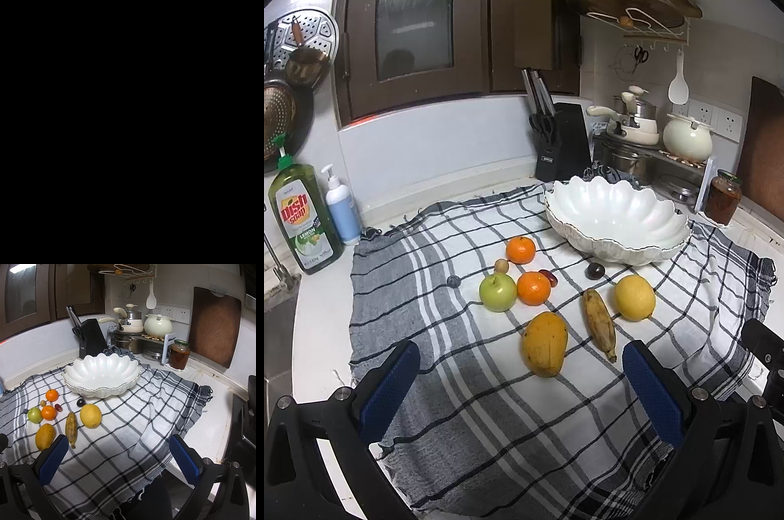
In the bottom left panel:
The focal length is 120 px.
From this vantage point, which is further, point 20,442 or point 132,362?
point 132,362

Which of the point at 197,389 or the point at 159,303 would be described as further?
the point at 159,303

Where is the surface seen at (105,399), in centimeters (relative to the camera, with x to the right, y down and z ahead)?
(-7.1, 2.5, 38.6)

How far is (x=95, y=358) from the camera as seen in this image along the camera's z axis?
0.526 m

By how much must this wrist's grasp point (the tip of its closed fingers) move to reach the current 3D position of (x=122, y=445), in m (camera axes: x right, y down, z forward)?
(-0.003, 0.081, 0.141)

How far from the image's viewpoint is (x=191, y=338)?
565mm

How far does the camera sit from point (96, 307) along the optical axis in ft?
2.256

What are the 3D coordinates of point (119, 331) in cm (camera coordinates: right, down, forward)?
(-4.7, -37.5, 68.3)

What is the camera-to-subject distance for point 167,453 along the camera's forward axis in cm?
24.0

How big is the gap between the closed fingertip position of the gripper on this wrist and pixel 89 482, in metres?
0.171

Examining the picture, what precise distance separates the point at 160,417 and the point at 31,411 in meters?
0.378

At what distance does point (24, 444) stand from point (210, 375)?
87.1 cm

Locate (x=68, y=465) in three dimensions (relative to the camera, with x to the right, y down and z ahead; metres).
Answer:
(-0.127, 0.157, 0.204)

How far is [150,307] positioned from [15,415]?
32.71 inches

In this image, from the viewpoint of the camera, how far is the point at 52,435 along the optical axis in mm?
240

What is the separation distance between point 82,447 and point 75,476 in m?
0.072

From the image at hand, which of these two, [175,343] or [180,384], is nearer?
[180,384]

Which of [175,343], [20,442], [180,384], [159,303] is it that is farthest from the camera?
[159,303]

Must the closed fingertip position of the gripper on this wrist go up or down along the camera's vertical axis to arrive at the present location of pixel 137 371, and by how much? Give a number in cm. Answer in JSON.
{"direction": "up", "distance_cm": 11.8}

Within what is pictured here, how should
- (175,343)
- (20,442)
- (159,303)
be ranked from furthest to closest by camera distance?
(159,303), (175,343), (20,442)

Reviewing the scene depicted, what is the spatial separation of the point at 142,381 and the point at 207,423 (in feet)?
0.954

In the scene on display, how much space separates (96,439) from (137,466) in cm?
12.1

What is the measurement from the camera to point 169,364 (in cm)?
62.9

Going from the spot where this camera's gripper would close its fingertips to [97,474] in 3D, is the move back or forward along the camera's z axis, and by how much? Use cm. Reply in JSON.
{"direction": "forward", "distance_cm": 8.4}

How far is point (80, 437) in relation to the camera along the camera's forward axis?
0.264 meters

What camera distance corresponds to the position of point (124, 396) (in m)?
0.402

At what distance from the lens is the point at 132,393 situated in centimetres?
41.7
